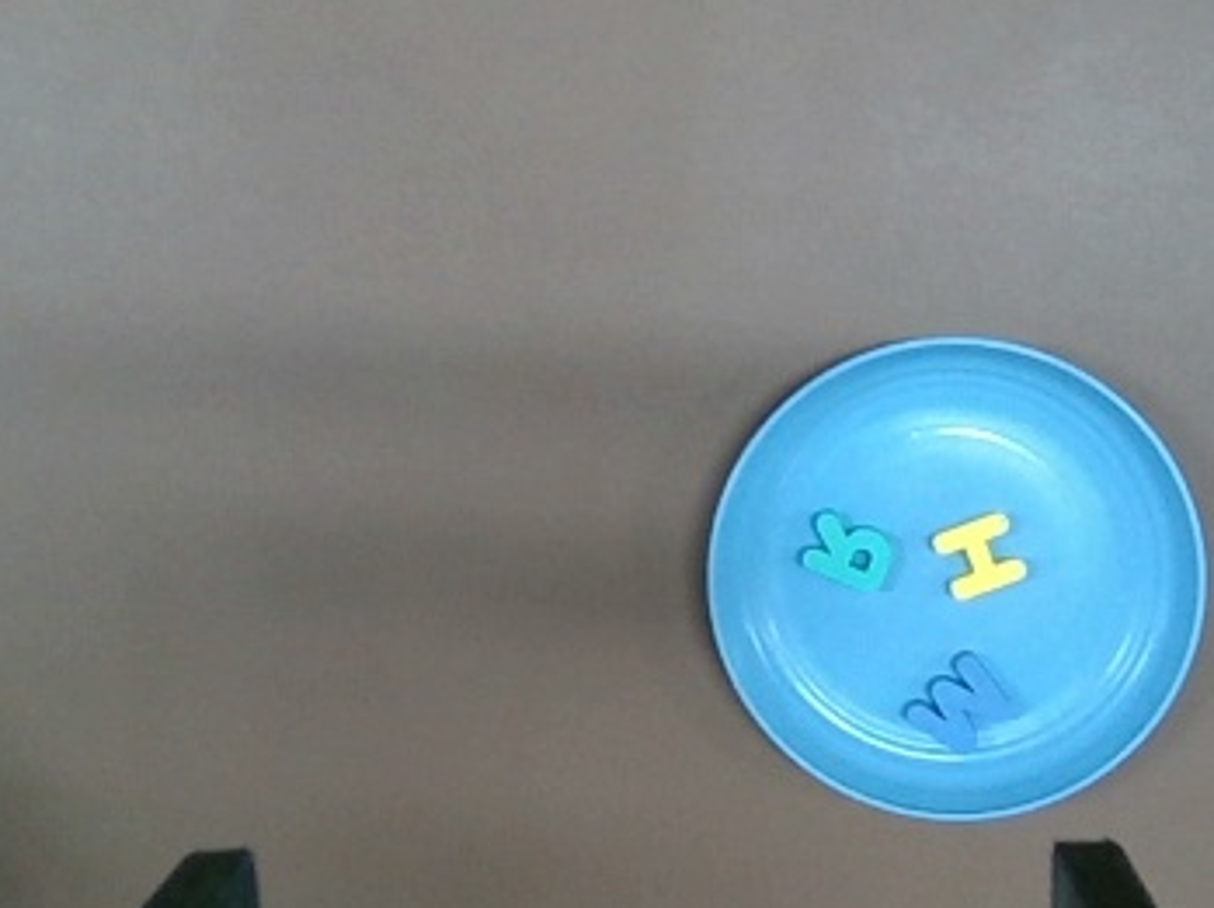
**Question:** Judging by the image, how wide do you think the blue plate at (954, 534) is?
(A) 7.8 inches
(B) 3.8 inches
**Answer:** (A) 7.8 inches

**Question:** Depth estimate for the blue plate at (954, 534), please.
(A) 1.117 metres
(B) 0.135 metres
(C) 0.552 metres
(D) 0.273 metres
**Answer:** (C) 0.552 metres

